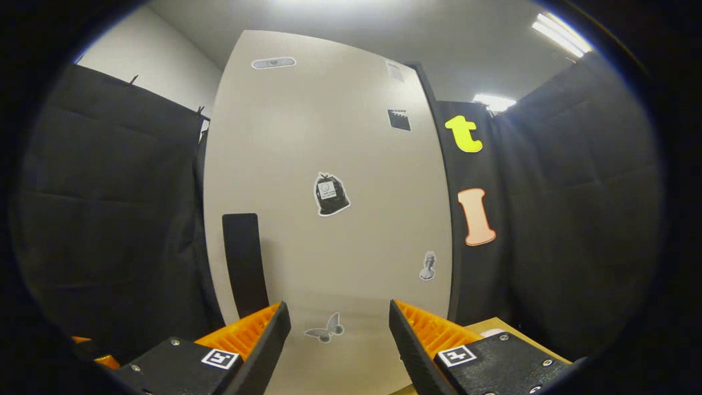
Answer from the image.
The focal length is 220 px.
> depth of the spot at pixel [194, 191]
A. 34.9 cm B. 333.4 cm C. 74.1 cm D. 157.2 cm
C
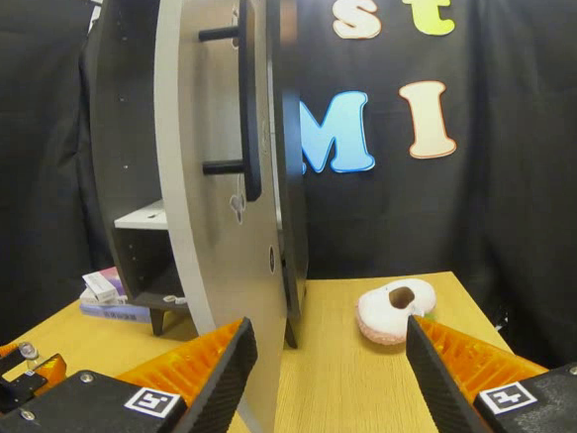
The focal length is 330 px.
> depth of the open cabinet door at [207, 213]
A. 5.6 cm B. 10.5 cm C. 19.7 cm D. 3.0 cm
C
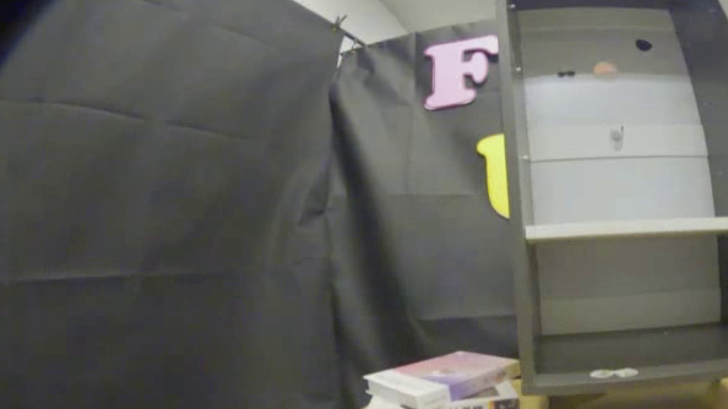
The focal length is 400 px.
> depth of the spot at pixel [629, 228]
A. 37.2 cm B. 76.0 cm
A
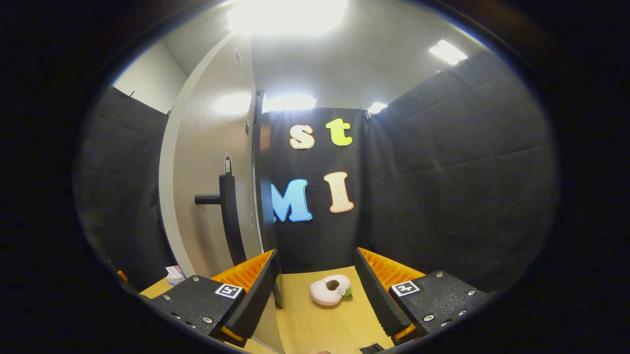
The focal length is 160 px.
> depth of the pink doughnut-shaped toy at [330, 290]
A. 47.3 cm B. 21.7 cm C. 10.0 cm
A
